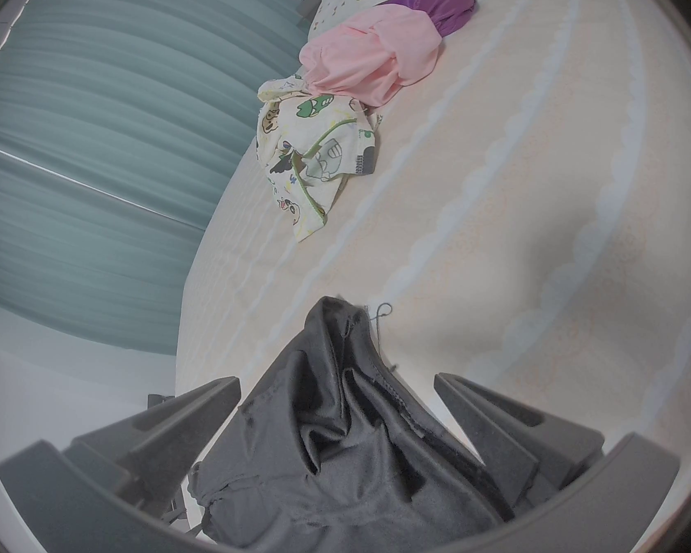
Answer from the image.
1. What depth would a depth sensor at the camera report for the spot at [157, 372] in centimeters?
~159.6 cm
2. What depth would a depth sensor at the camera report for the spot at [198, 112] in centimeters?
~92.2 cm
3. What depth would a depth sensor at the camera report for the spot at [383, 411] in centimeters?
~11.9 cm
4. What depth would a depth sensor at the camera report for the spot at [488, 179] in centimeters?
~11.6 cm
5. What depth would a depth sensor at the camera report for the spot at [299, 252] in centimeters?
~24.3 cm
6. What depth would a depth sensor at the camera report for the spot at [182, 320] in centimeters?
~95.3 cm
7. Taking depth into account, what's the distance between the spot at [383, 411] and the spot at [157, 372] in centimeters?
~261.4 cm
